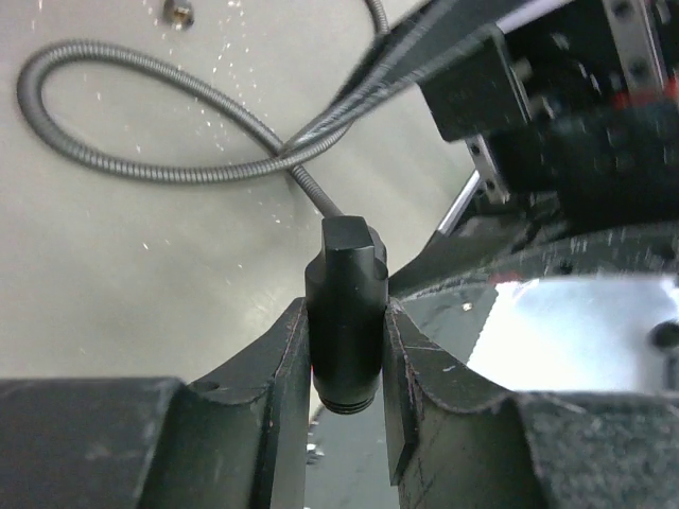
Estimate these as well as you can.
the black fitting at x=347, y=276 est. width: 0.023 m
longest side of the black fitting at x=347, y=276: 0.065 m
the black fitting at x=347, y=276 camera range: 0.113 m
